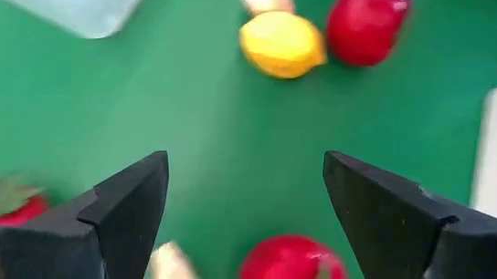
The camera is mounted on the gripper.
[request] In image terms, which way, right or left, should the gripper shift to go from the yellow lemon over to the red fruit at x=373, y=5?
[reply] right
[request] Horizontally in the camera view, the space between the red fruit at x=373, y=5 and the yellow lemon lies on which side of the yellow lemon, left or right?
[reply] right
